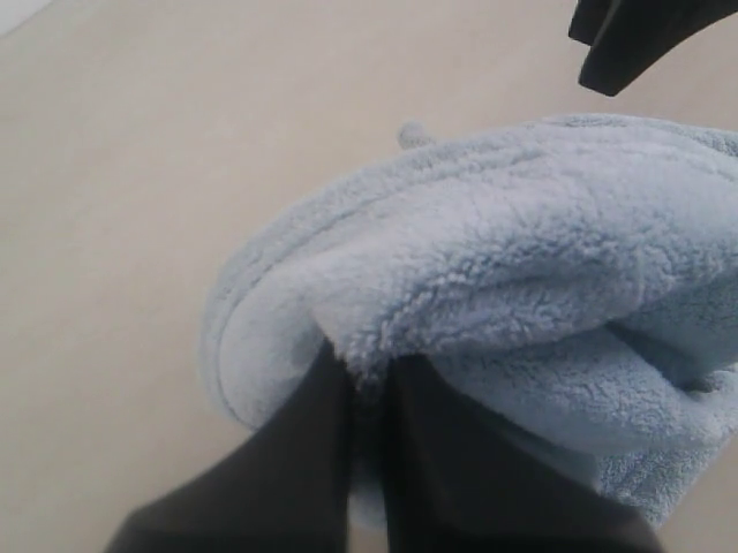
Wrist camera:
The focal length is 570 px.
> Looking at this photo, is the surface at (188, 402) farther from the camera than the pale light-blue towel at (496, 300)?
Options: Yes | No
Yes
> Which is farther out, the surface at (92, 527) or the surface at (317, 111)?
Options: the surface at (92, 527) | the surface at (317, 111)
the surface at (317, 111)
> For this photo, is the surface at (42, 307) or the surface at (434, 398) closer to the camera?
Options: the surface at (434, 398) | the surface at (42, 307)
the surface at (434, 398)
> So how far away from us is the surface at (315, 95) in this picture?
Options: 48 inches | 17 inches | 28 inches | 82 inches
17 inches
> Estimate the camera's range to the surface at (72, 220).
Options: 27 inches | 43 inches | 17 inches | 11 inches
17 inches
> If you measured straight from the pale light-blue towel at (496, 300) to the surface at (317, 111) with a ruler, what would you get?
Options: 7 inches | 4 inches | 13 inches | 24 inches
13 inches
